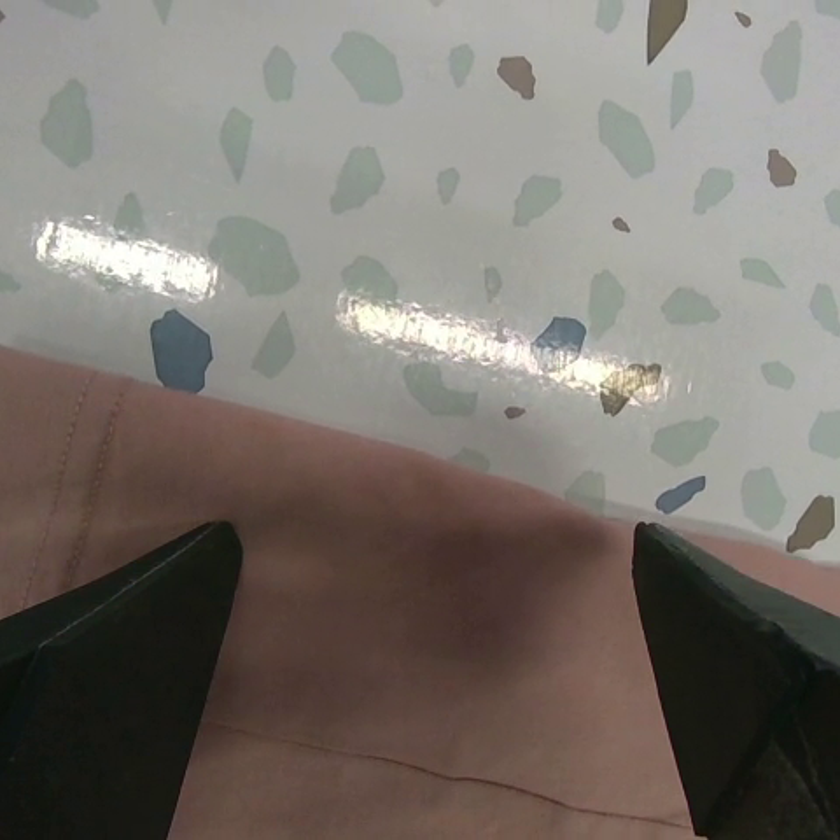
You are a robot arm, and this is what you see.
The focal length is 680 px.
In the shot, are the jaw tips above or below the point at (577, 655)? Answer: above
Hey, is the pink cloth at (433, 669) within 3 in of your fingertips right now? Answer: yes
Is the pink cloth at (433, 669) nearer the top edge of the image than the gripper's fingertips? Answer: no
